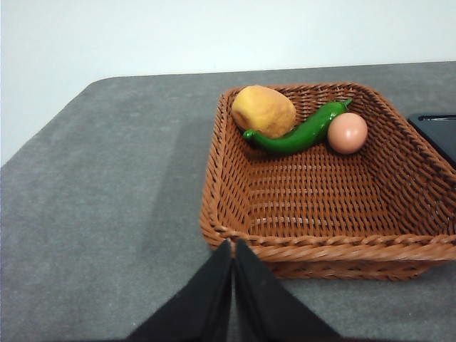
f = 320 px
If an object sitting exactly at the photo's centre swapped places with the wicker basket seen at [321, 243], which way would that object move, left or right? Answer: right
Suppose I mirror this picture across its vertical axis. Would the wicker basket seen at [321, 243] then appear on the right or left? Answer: left
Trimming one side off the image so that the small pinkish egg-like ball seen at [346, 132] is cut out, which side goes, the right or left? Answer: right
